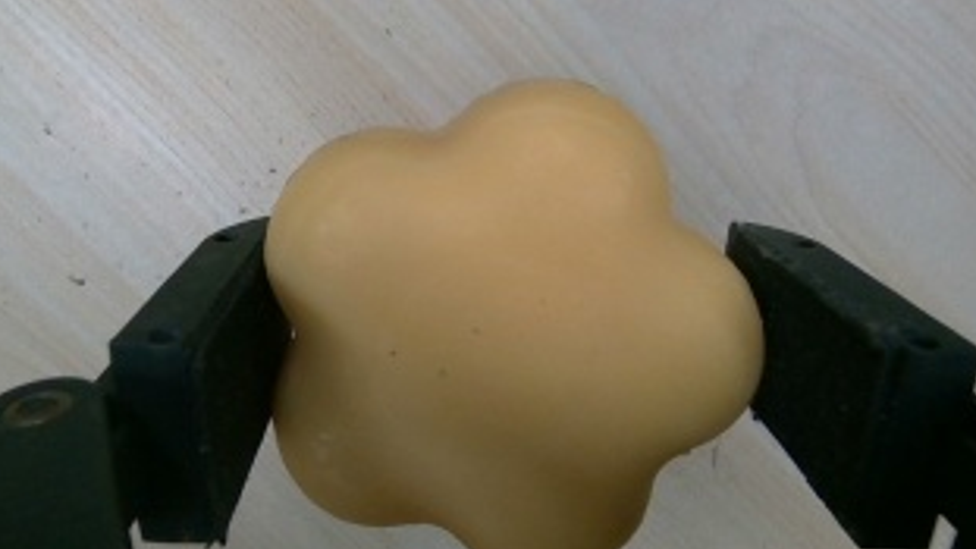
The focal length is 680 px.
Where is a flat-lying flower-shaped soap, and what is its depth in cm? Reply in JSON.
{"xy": [525, 352], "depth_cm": 7.5}
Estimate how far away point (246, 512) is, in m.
0.172
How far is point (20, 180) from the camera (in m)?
0.167
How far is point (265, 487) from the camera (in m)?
0.171
